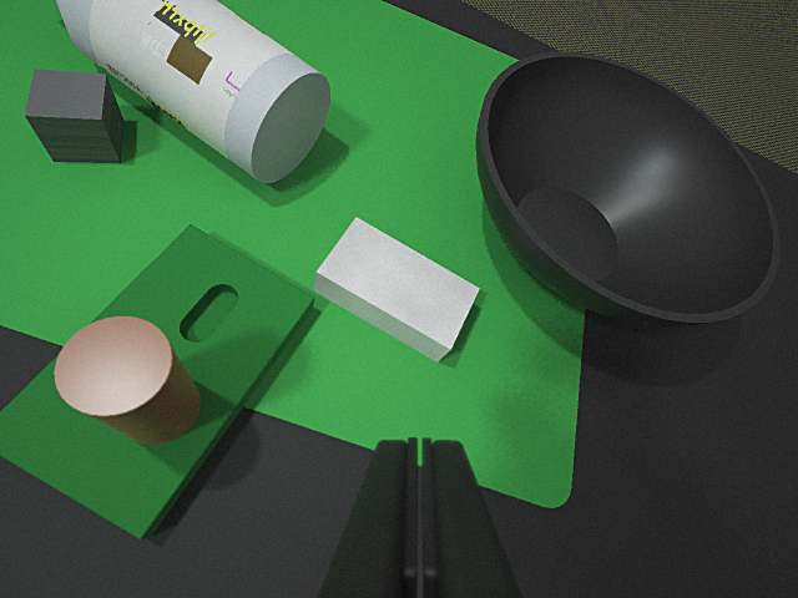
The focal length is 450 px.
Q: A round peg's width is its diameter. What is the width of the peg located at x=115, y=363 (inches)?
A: 1
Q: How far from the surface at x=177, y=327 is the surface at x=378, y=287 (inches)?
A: 3
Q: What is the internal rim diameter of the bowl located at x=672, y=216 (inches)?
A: 6
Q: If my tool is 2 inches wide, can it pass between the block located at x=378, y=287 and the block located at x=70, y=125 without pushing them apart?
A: yes
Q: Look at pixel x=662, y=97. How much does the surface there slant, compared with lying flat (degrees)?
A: 79
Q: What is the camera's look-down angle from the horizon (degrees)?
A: 61
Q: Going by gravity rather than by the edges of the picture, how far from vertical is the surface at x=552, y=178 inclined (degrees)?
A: 50
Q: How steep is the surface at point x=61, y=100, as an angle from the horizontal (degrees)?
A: 0
